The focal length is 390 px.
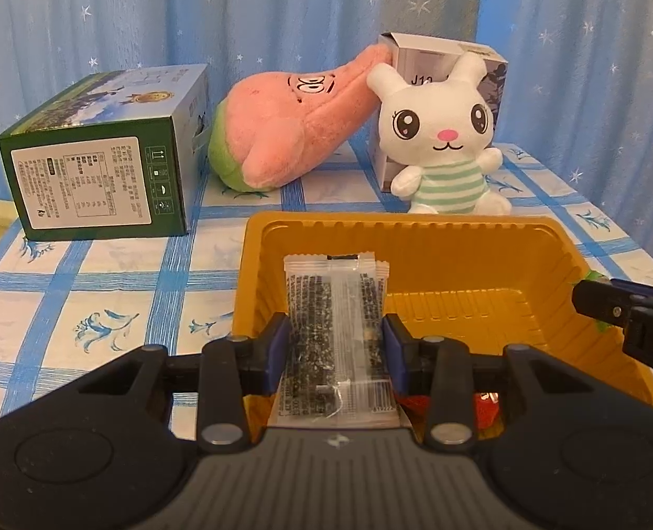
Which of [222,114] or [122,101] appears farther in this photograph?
[222,114]

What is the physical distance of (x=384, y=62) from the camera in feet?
1.280

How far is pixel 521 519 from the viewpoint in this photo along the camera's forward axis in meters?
0.041

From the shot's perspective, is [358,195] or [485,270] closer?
[485,270]

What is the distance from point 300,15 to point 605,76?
0.592 metres

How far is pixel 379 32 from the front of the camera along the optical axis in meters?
0.533

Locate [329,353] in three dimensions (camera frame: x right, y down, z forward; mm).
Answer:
(1, 33, 145)

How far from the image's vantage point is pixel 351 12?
1.854ft

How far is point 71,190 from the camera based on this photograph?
0.333m

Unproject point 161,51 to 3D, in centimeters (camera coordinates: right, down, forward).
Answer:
(-31.0, -38.5, 59.5)

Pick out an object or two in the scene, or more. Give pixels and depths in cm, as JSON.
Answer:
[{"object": "orange tray", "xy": [505, 231], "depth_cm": 31.4}, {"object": "pink plush", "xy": [290, 127], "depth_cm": 39.7}, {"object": "green box", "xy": [101, 158], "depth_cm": 32.1}, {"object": "grey box", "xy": [416, 58], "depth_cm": 37.9}, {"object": "white bunny plush", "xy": [445, 137], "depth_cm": 35.4}]

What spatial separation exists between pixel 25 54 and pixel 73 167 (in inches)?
25.60

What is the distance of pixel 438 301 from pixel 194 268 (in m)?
0.224

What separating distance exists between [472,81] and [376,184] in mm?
186

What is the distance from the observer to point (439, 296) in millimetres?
338

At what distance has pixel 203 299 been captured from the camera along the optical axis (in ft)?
1.071

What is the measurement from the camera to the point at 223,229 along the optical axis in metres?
0.405

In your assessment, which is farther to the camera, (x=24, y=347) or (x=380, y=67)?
(x=380, y=67)
